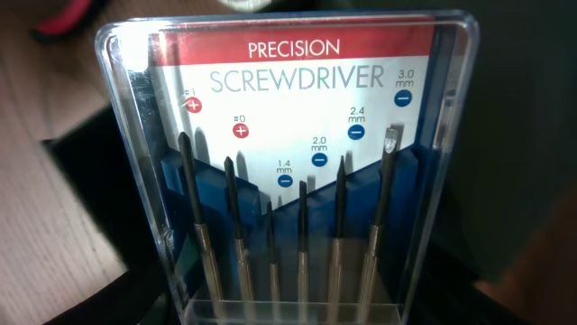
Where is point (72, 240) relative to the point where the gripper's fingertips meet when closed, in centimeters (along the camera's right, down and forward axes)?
(-18.2, 3.3, 15.3)

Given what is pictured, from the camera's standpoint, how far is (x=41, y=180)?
0.792 ft

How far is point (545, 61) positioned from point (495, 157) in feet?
0.257

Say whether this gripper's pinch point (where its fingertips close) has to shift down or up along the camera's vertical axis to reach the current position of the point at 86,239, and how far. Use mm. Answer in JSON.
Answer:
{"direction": "down", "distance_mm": 32}

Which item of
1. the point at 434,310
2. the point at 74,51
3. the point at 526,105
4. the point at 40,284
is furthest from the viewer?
the point at 40,284

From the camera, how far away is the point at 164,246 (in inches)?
2.89

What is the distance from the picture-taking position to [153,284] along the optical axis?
2.92 inches

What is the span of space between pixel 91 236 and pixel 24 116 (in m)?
0.111

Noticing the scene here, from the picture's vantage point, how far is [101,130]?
165mm

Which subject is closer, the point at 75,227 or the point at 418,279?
the point at 418,279

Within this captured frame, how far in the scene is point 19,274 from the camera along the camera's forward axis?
0.251 metres

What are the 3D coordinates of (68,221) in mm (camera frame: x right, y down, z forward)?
(-184, 51, 246)

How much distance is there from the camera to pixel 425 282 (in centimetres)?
7.1

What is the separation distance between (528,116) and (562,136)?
30 millimetres

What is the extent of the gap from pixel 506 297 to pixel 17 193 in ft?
1.413

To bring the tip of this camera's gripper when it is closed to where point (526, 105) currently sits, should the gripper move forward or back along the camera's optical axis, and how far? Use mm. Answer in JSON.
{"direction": "forward", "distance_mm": 111}

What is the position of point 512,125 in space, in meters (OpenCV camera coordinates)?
(0.161, -0.025, 0.206)

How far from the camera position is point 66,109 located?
235mm

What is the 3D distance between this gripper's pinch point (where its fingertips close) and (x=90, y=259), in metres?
0.234

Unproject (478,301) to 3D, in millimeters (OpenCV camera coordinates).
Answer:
(41, 30, 62)

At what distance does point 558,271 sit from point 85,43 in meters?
0.439

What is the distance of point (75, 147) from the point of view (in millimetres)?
165

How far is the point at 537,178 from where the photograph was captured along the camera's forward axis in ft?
0.685

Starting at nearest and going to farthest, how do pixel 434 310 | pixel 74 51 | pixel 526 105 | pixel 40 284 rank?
pixel 434 310 < pixel 526 105 < pixel 74 51 < pixel 40 284

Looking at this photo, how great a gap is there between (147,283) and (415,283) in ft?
0.220

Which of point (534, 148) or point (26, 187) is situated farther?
point (26, 187)

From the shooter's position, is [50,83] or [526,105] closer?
[526,105]
